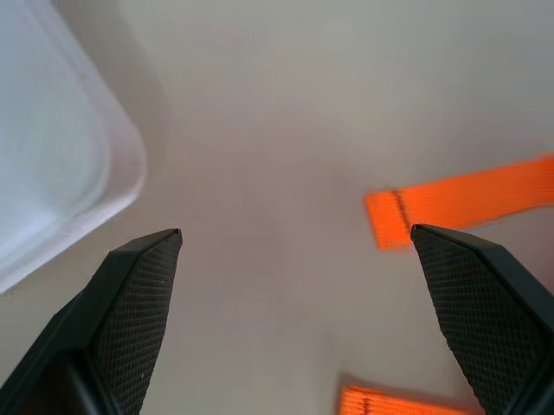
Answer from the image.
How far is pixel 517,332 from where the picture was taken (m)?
0.060
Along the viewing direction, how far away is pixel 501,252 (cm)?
7.2
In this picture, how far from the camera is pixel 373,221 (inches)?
5.9
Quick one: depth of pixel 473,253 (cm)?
7.2
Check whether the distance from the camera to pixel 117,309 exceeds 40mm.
Yes
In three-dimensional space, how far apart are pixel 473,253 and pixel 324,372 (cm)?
8.1
